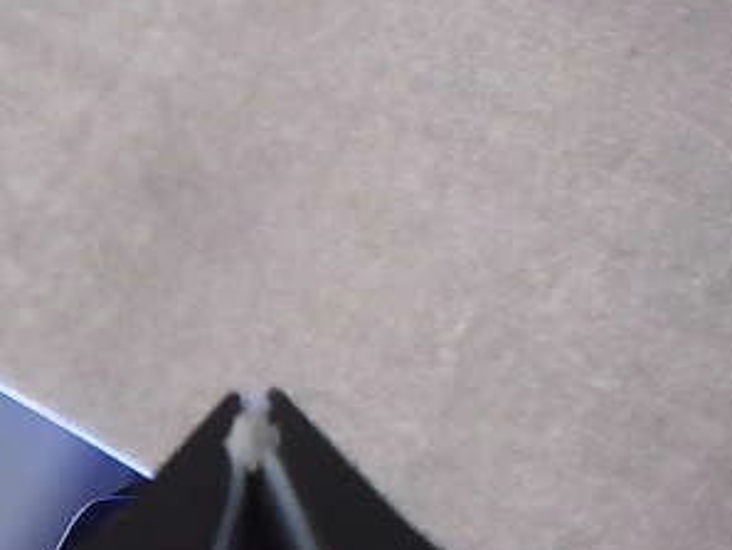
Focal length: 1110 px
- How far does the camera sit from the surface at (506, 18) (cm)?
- Estimated at 33.5 cm.
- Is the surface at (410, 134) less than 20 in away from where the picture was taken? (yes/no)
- yes
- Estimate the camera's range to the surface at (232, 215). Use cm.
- I'd say 34.2 cm.
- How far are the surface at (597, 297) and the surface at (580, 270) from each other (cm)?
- Close to 0.9 cm.
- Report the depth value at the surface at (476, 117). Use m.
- I'd say 0.330 m.
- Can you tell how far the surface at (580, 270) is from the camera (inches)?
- 12.4 in.
